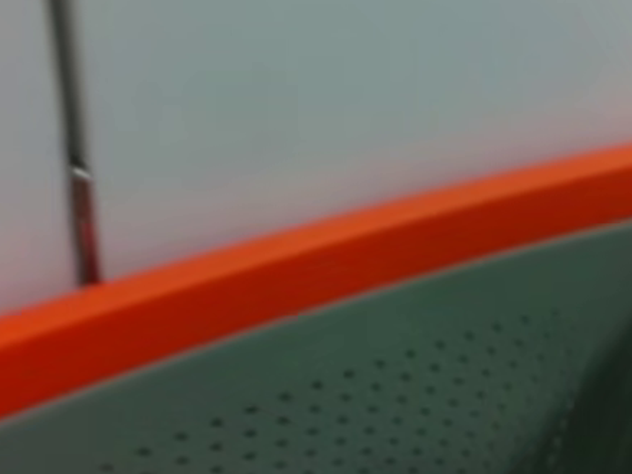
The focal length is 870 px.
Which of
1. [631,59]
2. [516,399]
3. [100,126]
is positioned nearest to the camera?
[100,126]

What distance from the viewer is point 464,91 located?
0.228 metres

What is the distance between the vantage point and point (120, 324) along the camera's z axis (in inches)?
7.83

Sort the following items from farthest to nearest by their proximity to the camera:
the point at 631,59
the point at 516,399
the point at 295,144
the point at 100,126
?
the point at 516,399
the point at 631,59
the point at 295,144
the point at 100,126

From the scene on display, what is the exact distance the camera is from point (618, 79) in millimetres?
253

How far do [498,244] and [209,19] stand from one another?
0.356ft

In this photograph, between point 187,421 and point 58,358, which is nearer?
point 58,358

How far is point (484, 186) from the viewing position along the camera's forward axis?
23.9 cm

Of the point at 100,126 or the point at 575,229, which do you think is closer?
the point at 100,126

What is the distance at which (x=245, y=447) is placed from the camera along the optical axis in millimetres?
249

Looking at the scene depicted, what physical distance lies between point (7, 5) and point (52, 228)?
5.4 cm

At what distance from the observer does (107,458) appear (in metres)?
0.223

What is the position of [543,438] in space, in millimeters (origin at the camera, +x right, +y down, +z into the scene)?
(83, 73, 328)

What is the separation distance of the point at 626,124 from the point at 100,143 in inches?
6.33

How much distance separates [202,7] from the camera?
17.9 centimetres

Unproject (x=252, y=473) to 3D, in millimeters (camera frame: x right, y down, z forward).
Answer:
(-18, 69, 258)

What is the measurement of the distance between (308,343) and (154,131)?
0.075 m

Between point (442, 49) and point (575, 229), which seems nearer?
point (442, 49)

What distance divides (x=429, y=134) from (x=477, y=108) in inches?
0.59

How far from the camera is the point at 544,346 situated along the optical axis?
28.9 centimetres

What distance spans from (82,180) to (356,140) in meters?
0.069

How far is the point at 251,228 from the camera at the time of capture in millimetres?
222

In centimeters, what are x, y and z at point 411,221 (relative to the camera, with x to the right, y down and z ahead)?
(2.4, -0.4, 22.6)
